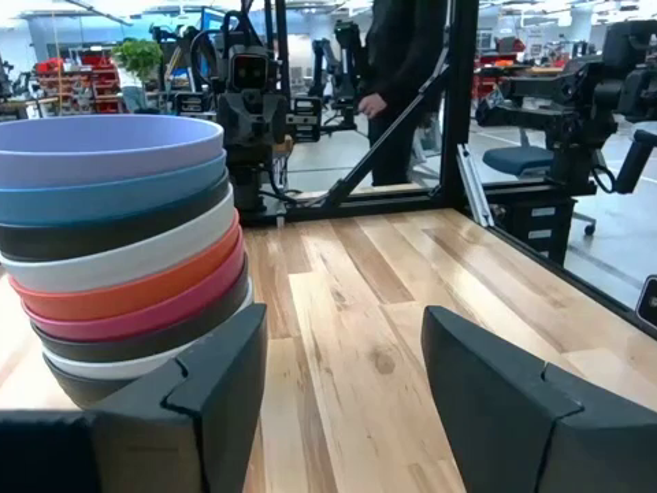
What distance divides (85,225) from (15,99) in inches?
215.76

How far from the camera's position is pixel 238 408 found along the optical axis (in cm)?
7.9

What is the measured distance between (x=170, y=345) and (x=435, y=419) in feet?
0.66

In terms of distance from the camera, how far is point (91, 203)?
21.3 centimetres

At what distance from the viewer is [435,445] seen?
0.31 m

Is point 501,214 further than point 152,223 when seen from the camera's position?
Yes

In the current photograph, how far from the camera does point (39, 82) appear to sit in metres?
4.39

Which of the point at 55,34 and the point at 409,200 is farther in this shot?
the point at 55,34

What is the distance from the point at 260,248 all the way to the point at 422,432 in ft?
1.33

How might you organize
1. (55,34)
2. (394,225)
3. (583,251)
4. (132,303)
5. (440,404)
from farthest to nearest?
(55,34) > (583,251) > (394,225) > (132,303) > (440,404)

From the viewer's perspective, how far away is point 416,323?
453mm

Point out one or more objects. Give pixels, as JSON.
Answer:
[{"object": "lavender bowl", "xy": [91, 148]}]

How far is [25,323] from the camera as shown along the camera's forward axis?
47.0 centimetres

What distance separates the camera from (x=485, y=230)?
27.59 inches

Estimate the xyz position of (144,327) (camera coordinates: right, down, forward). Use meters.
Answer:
(-0.105, 0.046, 0.248)

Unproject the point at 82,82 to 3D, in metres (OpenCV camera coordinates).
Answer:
(-2.493, -1.660, 4.386)

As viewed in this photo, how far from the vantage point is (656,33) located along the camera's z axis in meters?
0.72

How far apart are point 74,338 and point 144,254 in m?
0.07
